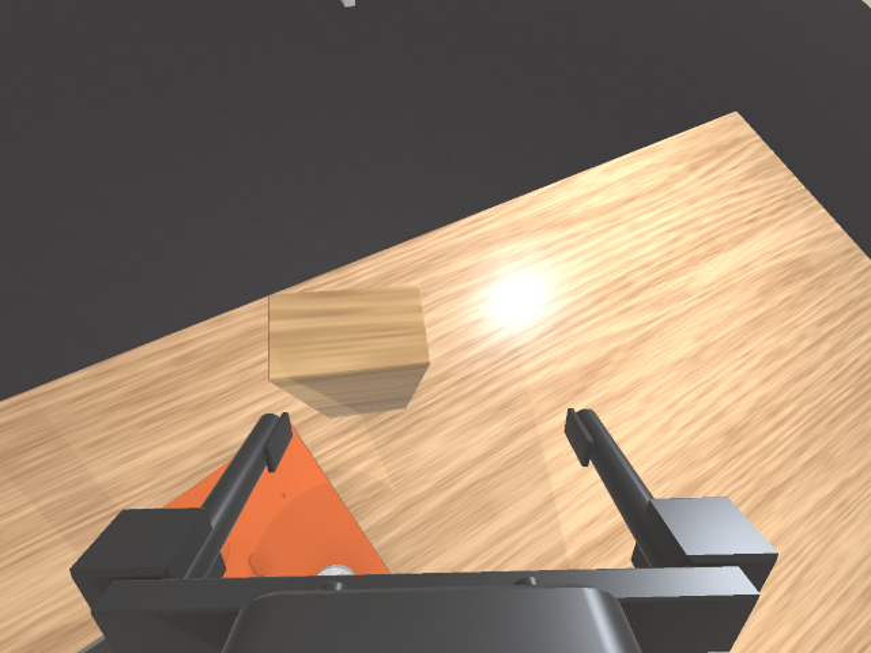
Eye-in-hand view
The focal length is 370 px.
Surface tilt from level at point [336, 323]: 0 degrees
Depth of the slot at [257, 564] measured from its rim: 0.2 inches
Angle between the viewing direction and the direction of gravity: 20 degrees
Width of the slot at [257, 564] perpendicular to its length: 0.5 inches
